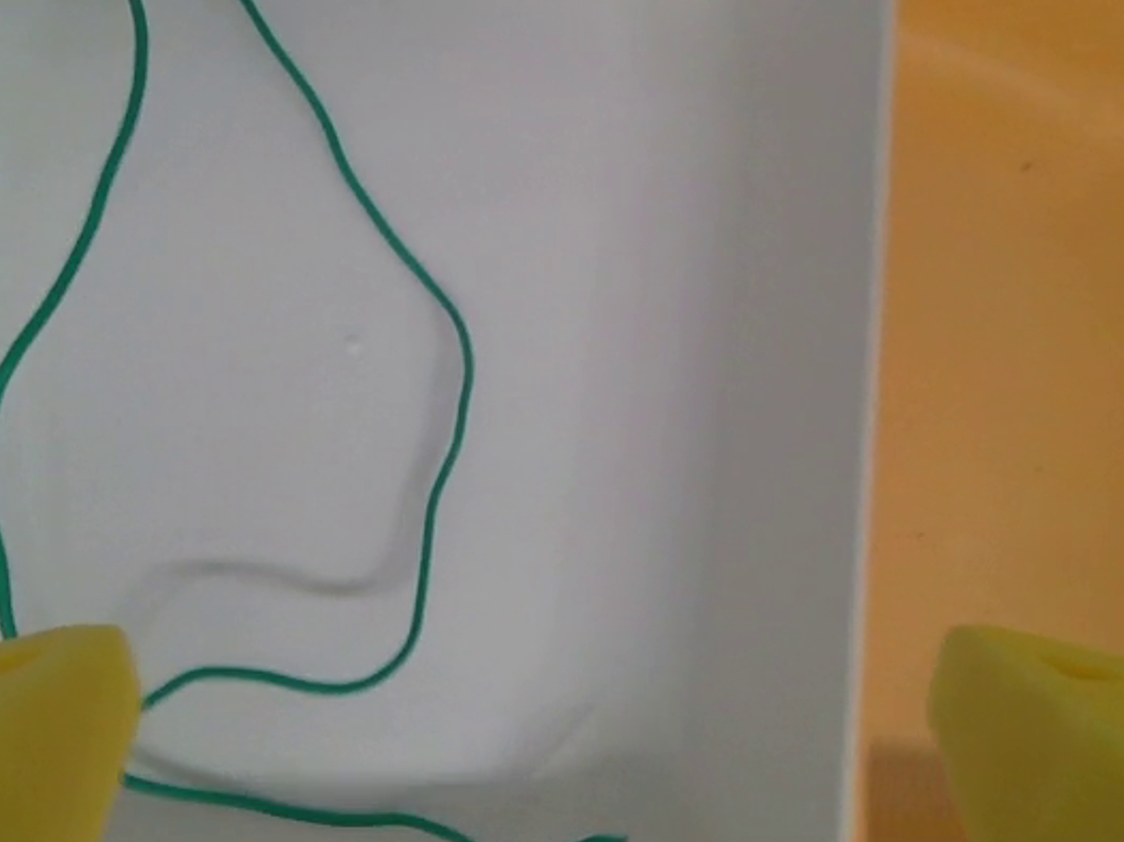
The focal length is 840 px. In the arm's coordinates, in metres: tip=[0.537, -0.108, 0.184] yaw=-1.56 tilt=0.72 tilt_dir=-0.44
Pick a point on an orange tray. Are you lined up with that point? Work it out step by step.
Orange tray: pixel (1033, 480)
Going straight down, the gripper lands at: (337, 579)
Offset right in the image: about 0.272 m
Offset up in the image: about 0.031 m
Image right, in the arm's axes = (cos(yaw), sin(yaw)) = (cos(-1.56), sin(-1.56)) = (0.011, -1.000)
Image up, in the arm's axes = (-sin(yaw), cos(yaw)) = (1.000, 0.011)
Move = offset right * image right + offset up * image up = 0.272 * (0.011, -1.000) + 0.031 * (1.000, 0.011) = (0.034, -0.272) m
Target = tip + move = (0.537, -0.108) + (0.034, -0.272) = (0.571, -0.380) m
Length of the move = sqrt(0.034^2 + (-0.272)^2) = 0.274 m
Lined up (within 0.02 m)? 0.274 >= 0.02, so no
